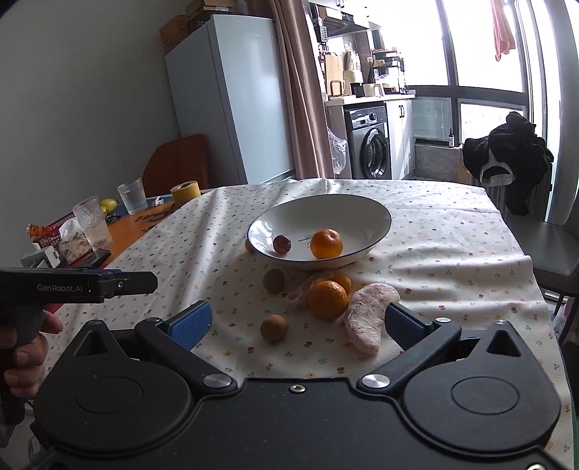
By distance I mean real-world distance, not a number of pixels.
distance the point at x=465, y=146 to the point at x=262, y=360: 128cm
distance the point at x=408, y=41 to the point at x=224, y=192: 283cm
distance the point at x=517, y=168 to the point at x=278, y=244: 112cm
the point at x=232, y=349 camera range: 25cm
the point at x=224, y=192 distance to camera: 73cm
estimated depth of the point at x=278, y=244: 38cm
viewer distance to the point at x=262, y=360: 24cm
